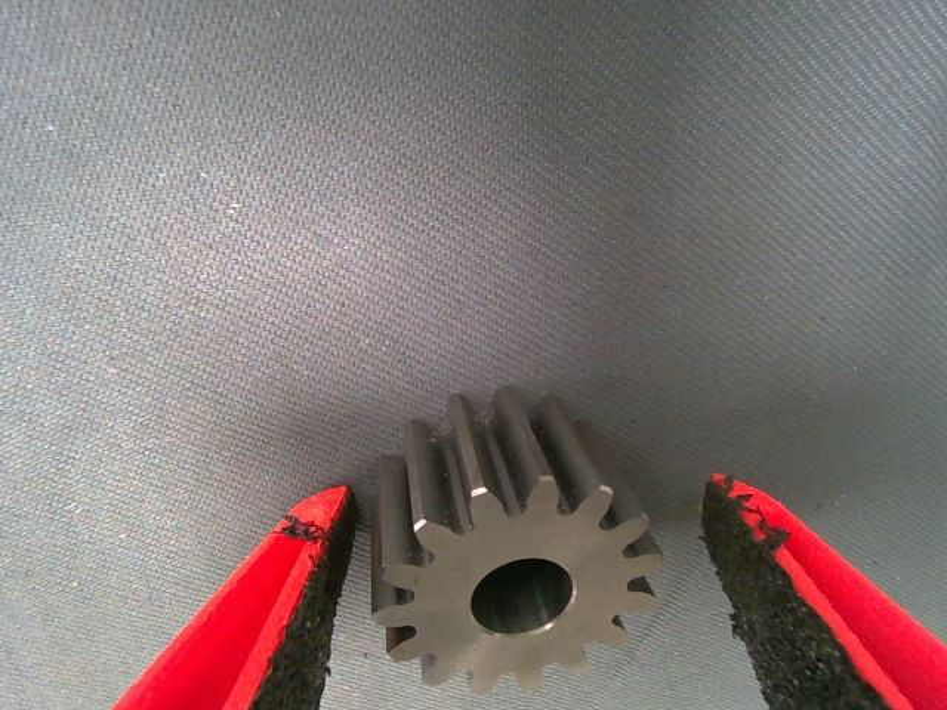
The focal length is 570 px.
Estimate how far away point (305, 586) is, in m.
0.071
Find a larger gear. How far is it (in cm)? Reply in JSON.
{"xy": [514, 548], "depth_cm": 7.6}
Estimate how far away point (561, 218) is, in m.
0.089
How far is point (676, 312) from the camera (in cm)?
9.9
